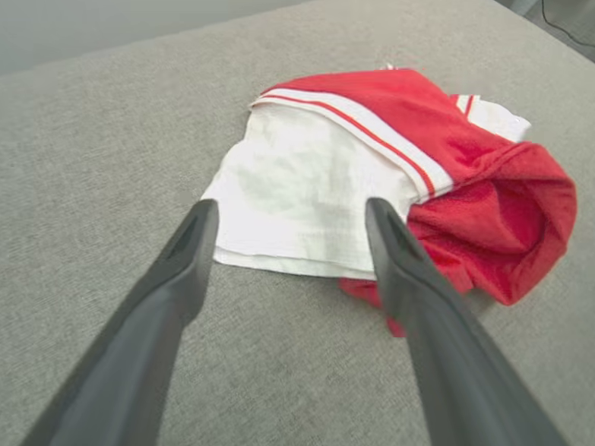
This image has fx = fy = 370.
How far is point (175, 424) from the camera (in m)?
0.161
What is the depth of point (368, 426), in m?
0.174
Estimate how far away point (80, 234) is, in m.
0.204
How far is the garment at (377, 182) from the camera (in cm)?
20.1
